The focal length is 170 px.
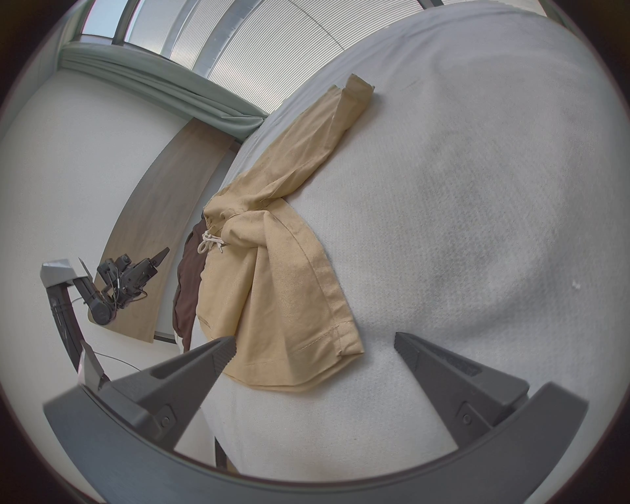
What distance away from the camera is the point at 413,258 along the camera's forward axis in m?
0.077

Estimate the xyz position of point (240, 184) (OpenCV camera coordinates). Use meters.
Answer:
(-0.182, -0.168, 0.389)

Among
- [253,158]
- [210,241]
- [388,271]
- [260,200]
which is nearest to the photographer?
[388,271]

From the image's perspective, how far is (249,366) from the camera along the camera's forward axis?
0.138 metres

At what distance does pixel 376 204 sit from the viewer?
10.6 centimetres

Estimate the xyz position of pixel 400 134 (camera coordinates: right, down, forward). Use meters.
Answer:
(0.068, -0.093, 0.109)

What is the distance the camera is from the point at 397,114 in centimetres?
11.6

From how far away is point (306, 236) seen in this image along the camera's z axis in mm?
138

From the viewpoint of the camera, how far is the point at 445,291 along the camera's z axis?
0.061 metres

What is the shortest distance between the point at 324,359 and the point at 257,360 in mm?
79

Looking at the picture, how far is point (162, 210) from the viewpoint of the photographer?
0.759 metres

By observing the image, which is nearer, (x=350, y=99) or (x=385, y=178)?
(x=385, y=178)

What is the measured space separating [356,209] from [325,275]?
0.051 m

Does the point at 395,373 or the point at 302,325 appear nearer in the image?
the point at 395,373

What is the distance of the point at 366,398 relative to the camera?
0.065 meters

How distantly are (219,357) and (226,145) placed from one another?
147.9cm

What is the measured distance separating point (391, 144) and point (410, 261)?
96 mm

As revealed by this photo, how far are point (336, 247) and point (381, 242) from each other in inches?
1.35

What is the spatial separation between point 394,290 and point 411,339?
25 mm

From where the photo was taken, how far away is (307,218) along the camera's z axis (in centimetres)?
15.9

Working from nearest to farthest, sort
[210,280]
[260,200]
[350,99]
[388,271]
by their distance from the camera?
[388,271] → [350,99] → [260,200] → [210,280]

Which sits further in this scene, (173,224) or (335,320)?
(173,224)

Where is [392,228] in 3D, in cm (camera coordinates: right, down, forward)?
(4.5, -1.3, 9.1)
